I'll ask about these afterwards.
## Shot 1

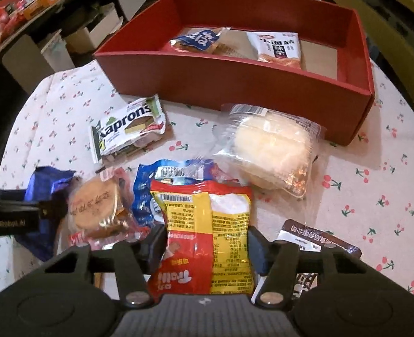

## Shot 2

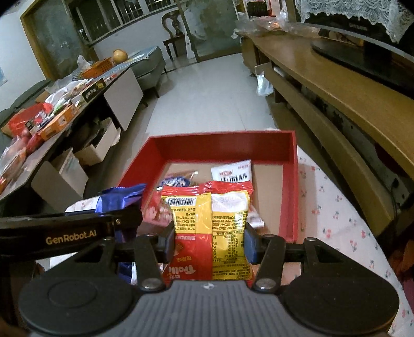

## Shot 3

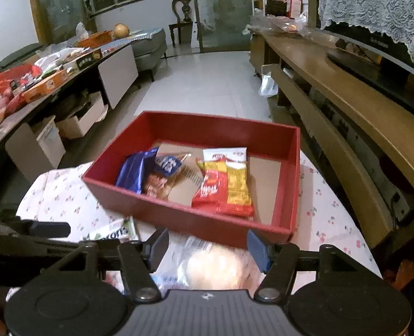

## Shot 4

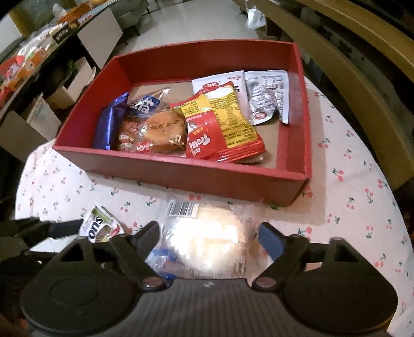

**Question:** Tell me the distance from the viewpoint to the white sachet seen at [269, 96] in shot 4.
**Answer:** Close to 0.207 metres.

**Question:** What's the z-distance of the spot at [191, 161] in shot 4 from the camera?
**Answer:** That's 0.135 metres.

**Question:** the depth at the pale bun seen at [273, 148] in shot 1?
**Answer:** Roughly 0.153 metres.

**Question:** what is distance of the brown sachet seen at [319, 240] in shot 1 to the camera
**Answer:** The depth is 0.143 metres.

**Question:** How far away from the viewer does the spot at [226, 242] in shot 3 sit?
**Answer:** Roughly 0.235 metres.

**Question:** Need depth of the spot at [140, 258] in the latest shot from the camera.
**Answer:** 0.070 metres from the camera.

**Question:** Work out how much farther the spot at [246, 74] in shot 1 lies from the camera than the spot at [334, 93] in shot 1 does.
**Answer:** 0.026 metres, approximately.

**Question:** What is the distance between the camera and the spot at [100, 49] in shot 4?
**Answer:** Around 0.775 metres.

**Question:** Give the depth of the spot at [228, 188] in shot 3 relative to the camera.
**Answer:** About 0.257 metres from the camera.

